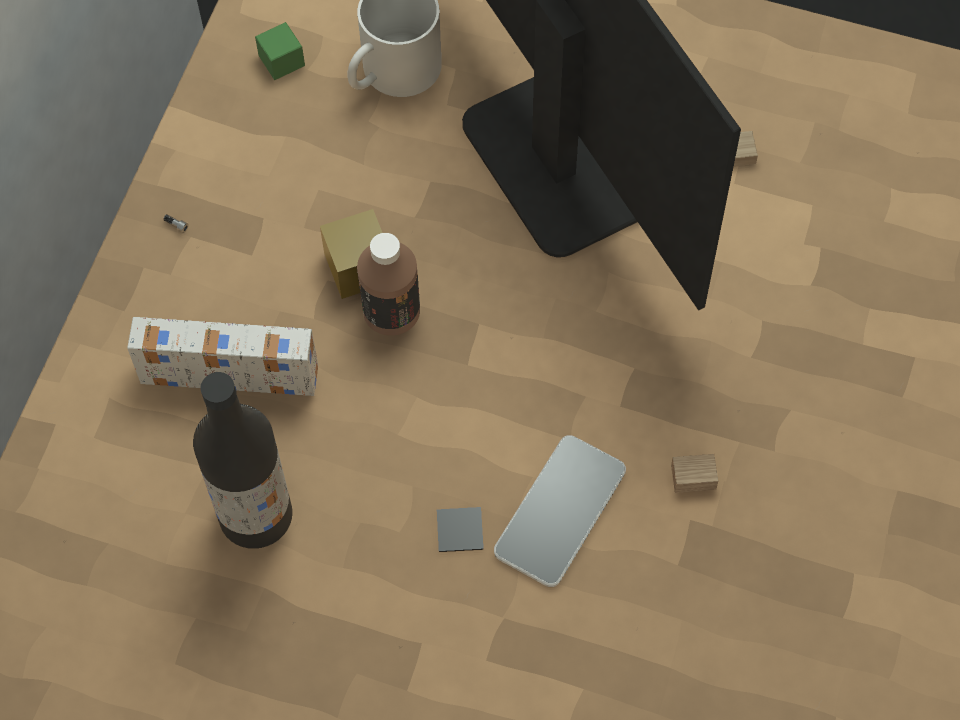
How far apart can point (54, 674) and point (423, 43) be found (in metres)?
0.784

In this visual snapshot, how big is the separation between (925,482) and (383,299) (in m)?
0.590

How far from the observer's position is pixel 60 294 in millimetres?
2499

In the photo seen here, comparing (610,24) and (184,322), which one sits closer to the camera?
(610,24)

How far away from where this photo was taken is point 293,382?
79.64 inches

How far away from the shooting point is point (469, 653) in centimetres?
192.2

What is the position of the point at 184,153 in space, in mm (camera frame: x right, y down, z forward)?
(-333, -233, 2186)

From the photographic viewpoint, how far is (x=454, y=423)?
2.034 metres

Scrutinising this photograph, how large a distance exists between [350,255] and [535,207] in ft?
0.730

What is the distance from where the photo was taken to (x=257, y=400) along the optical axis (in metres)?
2.048

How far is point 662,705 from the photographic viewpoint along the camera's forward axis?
6.224ft

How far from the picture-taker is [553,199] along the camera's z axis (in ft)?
7.031

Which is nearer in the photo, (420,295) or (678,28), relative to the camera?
(420,295)

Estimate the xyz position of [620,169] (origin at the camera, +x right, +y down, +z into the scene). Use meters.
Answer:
(0.146, -0.198, 2.017)

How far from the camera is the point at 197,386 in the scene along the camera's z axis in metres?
2.051

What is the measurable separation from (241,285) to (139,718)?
0.487m

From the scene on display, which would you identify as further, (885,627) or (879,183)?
(879,183)
